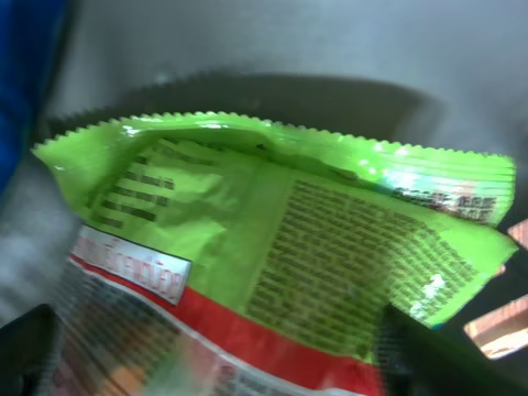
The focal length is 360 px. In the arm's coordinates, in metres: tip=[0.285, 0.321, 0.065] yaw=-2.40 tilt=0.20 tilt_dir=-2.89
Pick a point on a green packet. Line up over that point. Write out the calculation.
Green packet: pixel (305, 249)
Where the gripper would land: (209, 325)
Error right in the picture ≈ 0.024 m
Error up in the picture ≈ 0.022 m
Picture right, in the arm's axes = (cos(yaw), sin(yaw)) = (cos(-2.40), sin(-2.40)) = (-0.737, -0.675)
Picture up, in the arm's axes = (-sin(yaw), cos(yaw)) = (0.675, -0.737)
Move = error right · picture right + error up · picture up = 0.024 · (-0.737, -0.675) + 0.022 · (0.675, -0.737) = (-0.003, -0.032) m
Goal = tip + move = (0.285, 0.321) + (-0.003, -0.032) = (0.282, 0.289) m
Distance to move = √((-0.003)² + (-0.032)²) = 0.032 m
Lined up before the move (within 0.02 m)? 0.032 ≥ 0.02, so no
